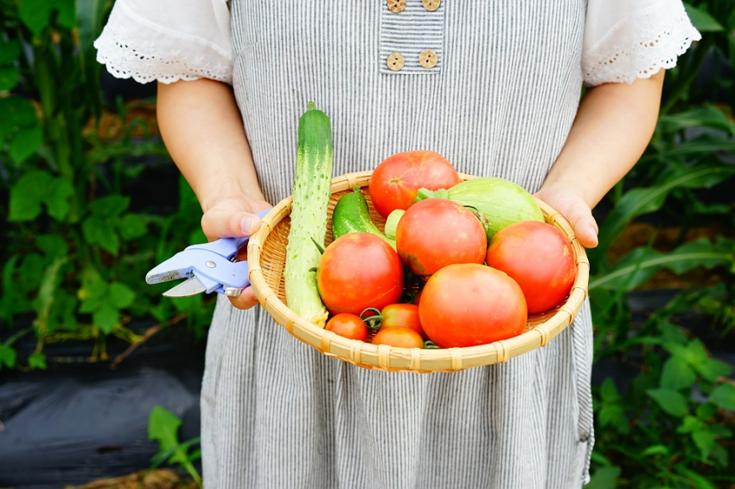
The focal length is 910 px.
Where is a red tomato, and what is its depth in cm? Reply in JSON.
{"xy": [471, 306], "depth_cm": 69.4}
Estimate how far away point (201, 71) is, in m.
0.888
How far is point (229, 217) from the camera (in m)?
0.794
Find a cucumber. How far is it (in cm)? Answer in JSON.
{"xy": [309, 215], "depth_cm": 78.1}
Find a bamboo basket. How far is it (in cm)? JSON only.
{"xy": [382, 353], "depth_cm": 65.6}
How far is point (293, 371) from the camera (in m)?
0.865
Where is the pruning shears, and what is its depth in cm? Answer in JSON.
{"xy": [205, 268], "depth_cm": 76.1}
